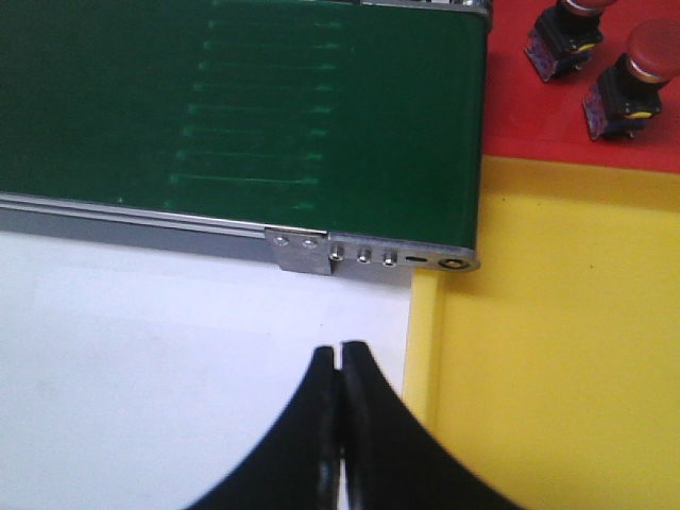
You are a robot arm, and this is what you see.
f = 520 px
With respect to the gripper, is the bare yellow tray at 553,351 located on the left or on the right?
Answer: right
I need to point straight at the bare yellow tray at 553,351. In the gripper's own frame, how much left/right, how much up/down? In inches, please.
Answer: right by 4.9 inches, then down by 3.9 inches
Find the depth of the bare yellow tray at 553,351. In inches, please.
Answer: 12.3 inches
